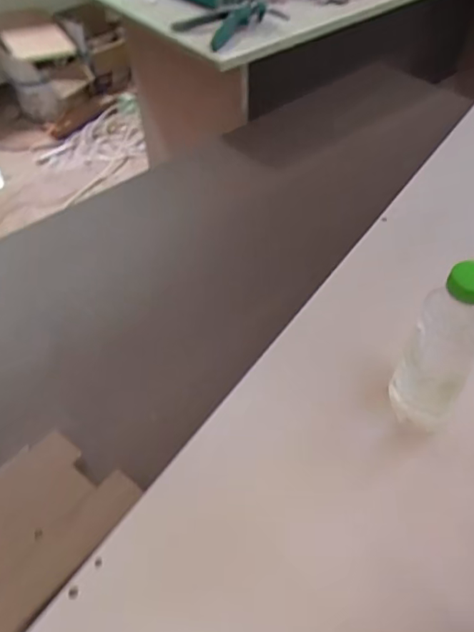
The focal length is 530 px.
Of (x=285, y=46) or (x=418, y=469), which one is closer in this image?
(x=418, y=469)

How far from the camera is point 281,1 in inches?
42.79

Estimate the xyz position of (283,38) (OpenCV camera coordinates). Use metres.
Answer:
(0.086, -0.512, 0.982)

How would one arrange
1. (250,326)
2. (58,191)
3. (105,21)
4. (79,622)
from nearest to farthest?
(79,622) → (250,326) → (58,191) → (105,21)

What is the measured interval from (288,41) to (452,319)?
2.393 feet

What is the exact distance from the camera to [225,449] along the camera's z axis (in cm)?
60.8

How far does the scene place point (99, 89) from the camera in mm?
2141

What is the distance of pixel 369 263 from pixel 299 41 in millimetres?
516

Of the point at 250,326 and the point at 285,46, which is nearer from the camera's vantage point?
the point at 250,326

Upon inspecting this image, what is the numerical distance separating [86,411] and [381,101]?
91.9cm

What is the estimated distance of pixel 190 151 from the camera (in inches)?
38.48

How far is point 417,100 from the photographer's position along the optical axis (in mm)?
1121

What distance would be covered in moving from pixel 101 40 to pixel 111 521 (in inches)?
81.41

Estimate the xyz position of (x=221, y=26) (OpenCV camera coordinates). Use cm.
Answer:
(-3.0, -55.9, 103.1)

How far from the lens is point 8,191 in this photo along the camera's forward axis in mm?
1886

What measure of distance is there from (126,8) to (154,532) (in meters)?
0.967

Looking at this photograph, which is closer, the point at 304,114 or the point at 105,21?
the point at 304,114

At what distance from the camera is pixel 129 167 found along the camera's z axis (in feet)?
6.495

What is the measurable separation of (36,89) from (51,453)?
5.853 ft

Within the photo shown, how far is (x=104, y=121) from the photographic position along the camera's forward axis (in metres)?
2.050

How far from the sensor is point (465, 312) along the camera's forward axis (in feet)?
1.626

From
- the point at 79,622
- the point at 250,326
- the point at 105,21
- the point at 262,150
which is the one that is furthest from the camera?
the point at 105,21

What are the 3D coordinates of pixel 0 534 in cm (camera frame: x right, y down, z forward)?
(-24.6, 22.8, 56.8)
